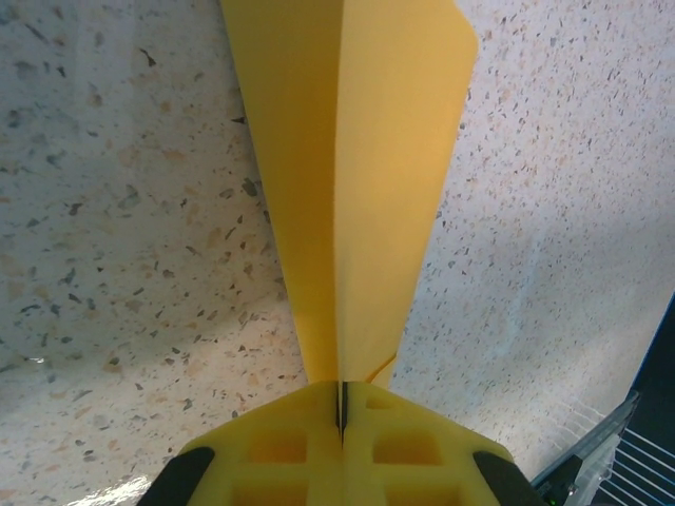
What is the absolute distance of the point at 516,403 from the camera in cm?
27.5

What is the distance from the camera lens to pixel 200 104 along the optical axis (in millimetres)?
87

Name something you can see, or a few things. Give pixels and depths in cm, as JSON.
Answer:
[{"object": "speckled table", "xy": [127, 211], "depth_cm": 8.5}]

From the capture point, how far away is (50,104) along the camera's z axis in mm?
71

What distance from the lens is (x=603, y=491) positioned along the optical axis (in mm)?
605

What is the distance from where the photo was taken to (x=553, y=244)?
0.224 m

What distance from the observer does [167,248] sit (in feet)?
0.305

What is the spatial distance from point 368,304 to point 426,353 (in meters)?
0.062

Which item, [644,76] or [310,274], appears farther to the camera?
[644,76]

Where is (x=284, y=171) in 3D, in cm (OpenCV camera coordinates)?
(-1.2, -1.9, 9.6)

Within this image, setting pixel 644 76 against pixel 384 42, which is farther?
pixel 644 76

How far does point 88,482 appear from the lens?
0.329 feet

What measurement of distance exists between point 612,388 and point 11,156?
1.860 feet

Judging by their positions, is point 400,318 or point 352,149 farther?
point 400,318

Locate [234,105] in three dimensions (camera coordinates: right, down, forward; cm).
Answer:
(-2.3, -3.3, 9.2)

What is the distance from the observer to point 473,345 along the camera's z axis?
0.673ft

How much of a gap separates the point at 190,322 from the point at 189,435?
0.120 feet

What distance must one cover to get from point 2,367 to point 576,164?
0.237 meters
